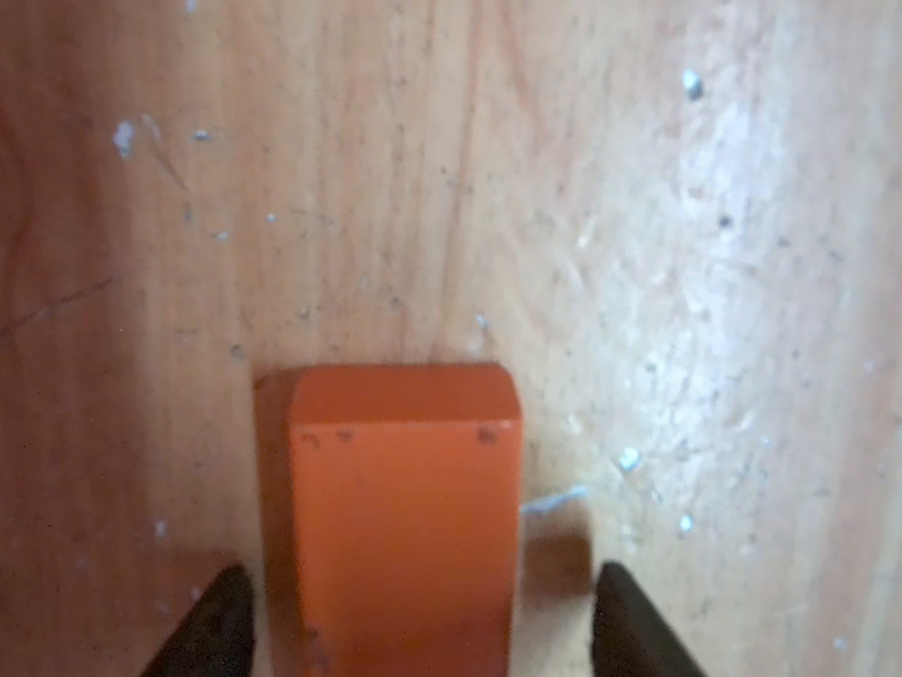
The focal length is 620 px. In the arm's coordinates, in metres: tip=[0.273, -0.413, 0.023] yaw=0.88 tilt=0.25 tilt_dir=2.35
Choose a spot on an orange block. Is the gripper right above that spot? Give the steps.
Orange block: pixel (404, 478)
Going straight down, the gripper lands at: (423, 595)
Error right in the picture ≈ -0.002 m
Error up in the picture ≈ 0.027 m
Picture right, in the arm's axes = (cos(yaw), sin(yaw)) = (cos(0.88), sin(0.88)) = (0.637, 0.771)
Picture up, in the arm's axes = (-sin(yaw), cos(yaw)) = (-0.771, 0.637)
Move = error right * picture right + error up * picture up = -0.002 * (0.637, 0.771) + 0.027 * (-0.771, 0.637) = (-0.022, 0.016) m
Target = tip + move = (0.273, -0.413) + (-0.022, 0.016) = (0.251, -0.397) m
Length of the move = sqrt((-0.022)^2 + 0.016^2) = 0.027 m
Lined up (within 0.02 m)? 0.027 >= 0.02, so no
